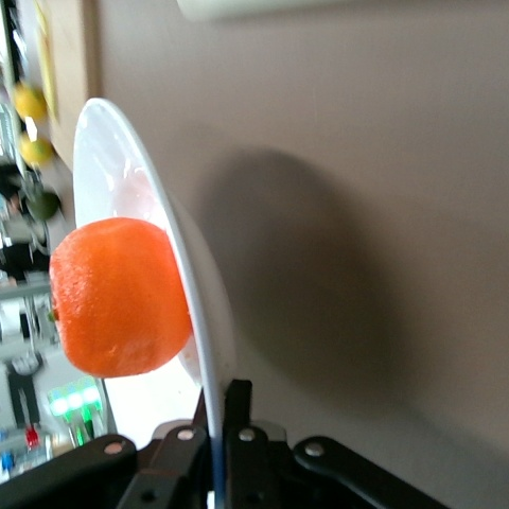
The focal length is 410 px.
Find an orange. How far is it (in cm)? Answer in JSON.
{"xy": [120, 306], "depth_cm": 16.9}
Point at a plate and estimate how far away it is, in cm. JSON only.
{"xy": [118, 182], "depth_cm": 24.2}
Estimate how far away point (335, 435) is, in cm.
19.1
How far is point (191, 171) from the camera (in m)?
0.288
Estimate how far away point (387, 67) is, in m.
0.139
